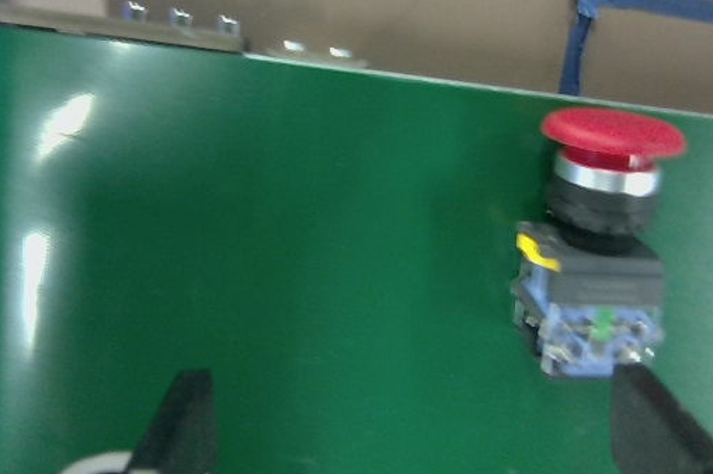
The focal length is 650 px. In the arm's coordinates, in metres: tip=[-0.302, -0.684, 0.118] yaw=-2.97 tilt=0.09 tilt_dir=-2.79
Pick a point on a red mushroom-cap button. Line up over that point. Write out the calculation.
Red mushroom-cap button: pixel (602, 139)
Going straight down, the gripper lands at: (381, 308)
Offset right in the image ~ 0.069 m
Offset up in the image ~ 0.055 m
Image right, in the arm's axes = (cos(yaw), sin(yaw)) = (cos(-2.97), sin(-2.97)) = (-0.985, -0.171)
Image up, in the arm's axes = (-sin(yaw), cos(yaw)) = (0.171, -0.985)
Move = offset right * image right + offset up * image up = 0.069 * (-0.985, -0.171) + 0.055 * (0.171, -0.985) = (-0.059, -0.066) m
Goal = tip + move = (-0.302, -0.684) + (-0.059, -0.066) = (-0.361, -0.750) m
Distance to move = sqrt((-0.059)**2 + (-0.066)**2) = 0.089 m
Already lined up (within 0.02 m)? 0.089 >= 0.02, so no
